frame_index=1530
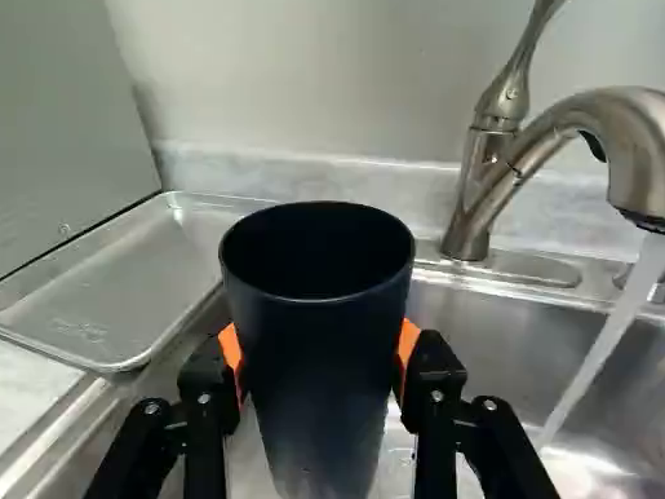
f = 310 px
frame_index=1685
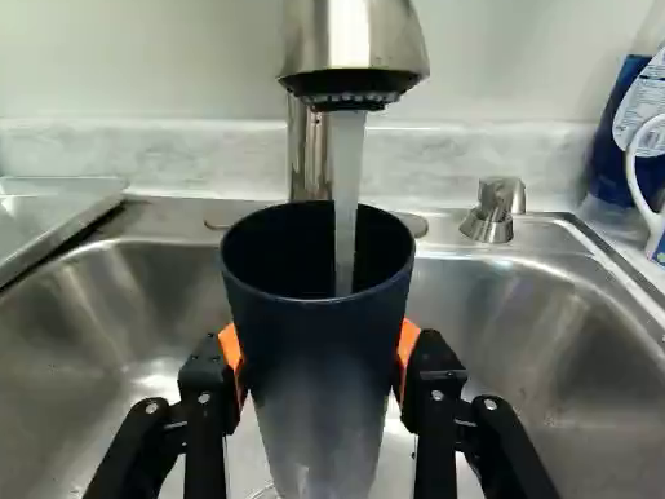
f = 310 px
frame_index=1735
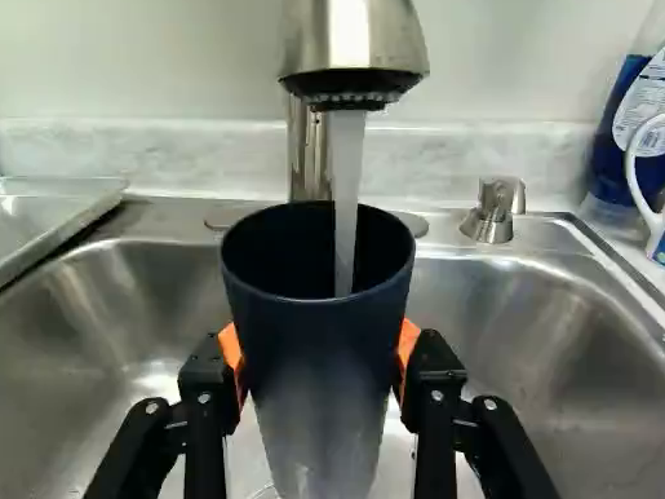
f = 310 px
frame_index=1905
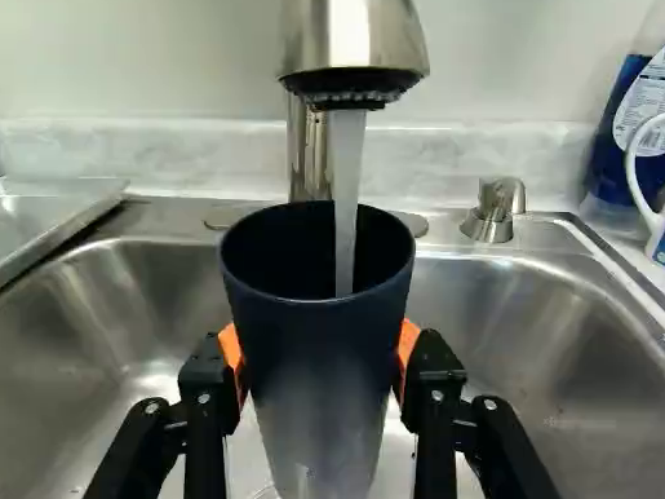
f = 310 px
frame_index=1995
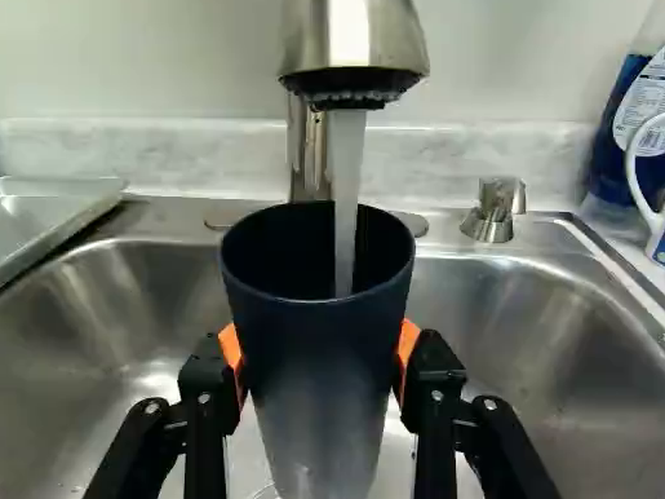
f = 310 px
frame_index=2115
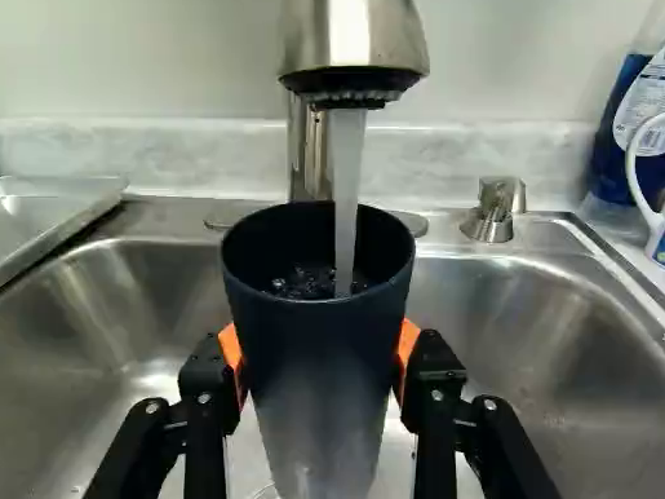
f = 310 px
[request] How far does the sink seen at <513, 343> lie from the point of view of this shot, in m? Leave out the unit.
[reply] 0.330
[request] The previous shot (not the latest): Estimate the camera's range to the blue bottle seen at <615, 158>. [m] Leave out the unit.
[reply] 0.337
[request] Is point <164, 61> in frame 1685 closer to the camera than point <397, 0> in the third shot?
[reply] no
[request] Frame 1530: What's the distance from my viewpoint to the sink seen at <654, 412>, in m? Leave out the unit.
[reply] 0.332
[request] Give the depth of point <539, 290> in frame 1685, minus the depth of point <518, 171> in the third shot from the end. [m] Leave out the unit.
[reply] -0.088
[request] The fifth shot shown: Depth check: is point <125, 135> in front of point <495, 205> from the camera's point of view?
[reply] no
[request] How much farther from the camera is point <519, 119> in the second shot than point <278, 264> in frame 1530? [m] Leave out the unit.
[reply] 0.248
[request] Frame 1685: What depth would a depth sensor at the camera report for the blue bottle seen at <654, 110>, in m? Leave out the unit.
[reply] 0.303
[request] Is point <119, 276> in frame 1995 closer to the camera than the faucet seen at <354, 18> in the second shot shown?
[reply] no
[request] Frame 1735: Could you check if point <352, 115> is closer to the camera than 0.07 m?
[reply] no
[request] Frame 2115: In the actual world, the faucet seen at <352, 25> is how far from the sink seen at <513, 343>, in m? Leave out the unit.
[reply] 0.343
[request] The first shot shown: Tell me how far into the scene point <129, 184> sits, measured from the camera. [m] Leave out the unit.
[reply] 0.459
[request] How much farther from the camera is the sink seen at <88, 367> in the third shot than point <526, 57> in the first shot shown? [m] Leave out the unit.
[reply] 0.050
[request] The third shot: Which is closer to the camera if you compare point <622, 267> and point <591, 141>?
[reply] point <622, 267>
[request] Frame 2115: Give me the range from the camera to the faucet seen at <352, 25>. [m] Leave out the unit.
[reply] 0.093
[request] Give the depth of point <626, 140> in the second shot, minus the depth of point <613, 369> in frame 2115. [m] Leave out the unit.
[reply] 0.073
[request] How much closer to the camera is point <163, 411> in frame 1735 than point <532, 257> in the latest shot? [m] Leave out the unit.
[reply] 0.198
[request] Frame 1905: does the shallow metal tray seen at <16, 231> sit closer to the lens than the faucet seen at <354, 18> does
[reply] no
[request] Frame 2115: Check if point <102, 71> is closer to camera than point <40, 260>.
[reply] no
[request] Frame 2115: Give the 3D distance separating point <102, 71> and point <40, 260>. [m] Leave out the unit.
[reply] 0.258
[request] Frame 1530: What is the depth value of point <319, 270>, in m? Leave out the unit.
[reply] 0.146
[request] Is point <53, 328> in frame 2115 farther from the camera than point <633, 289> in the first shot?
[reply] yes
